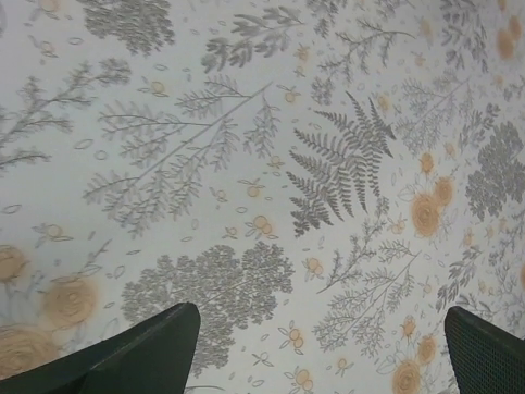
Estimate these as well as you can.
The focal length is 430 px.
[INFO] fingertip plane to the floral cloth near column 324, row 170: 21.7 cm
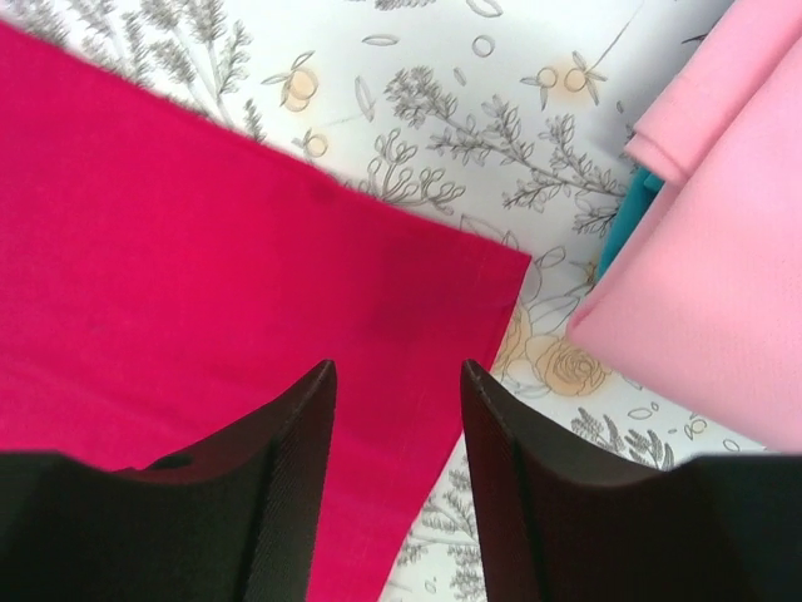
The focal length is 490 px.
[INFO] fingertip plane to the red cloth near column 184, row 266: 5.4 cm
